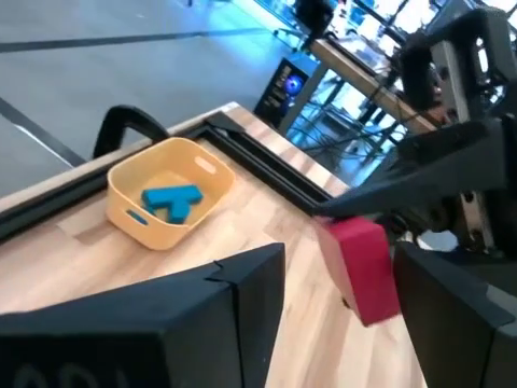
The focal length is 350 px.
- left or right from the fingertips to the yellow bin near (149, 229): left
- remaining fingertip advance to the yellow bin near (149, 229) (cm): 24.6
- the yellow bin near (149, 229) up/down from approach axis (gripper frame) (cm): down: 10.6
